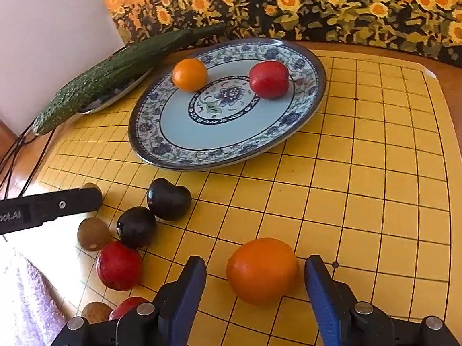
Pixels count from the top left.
Prompt: With the wrist camera held in place, toward which side should the long green bumpy gourd be moved to centre it horizontally in the image?
Response: Right

Prompt: The long green bumpy gourd won't move. To reach it, does the blue patterned plate at column 216, row 126 go up or down in the image?
Response: Up

Prompt: Does the long green bumpy gourd lie closer to the camera than the orange at column 263, row 267, or farther from it?
Response: Farther

Prompt: Would a robot that picked up the orange at column 263, row 267 and carried it to the blue patterned plate at column 216, row 126 need to move it farther from the camera or closer to the camera?
Response: Farther

